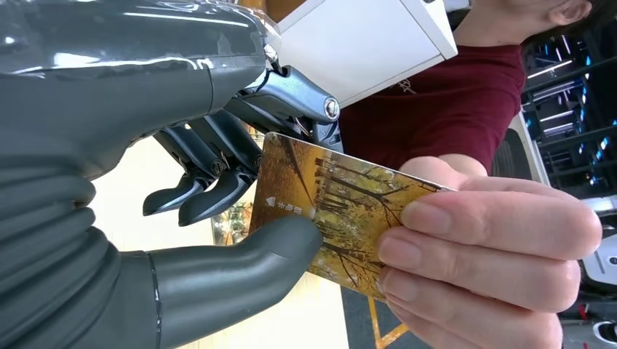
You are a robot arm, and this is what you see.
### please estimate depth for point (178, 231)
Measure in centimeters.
Point (178, 231) is at a depth of 28.9 centimeters.

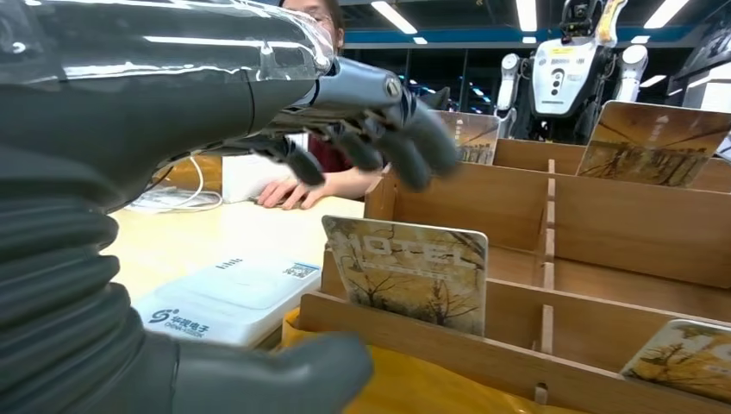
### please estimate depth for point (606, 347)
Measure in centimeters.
Point (606, 347) is at a depth of 12.5 centimeters.

